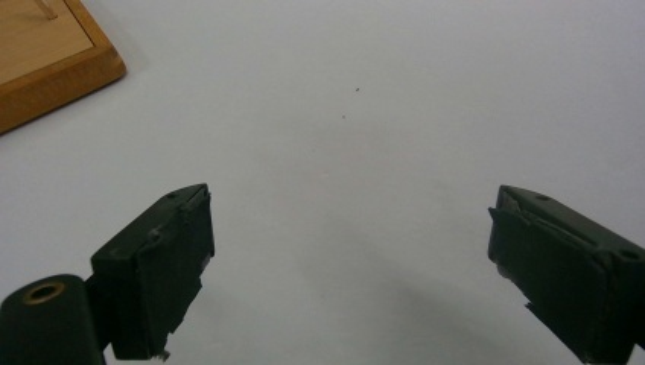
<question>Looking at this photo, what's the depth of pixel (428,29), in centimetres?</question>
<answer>22.2</answer>
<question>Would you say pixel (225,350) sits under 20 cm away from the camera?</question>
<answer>yes</answer>
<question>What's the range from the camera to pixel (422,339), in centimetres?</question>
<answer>12.0</answer>
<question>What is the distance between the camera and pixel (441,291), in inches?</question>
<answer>5.1</answer>
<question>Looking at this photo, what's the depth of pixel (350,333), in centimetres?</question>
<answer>12.2</answer>
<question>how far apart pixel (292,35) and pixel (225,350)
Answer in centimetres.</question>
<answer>19.3</answer>
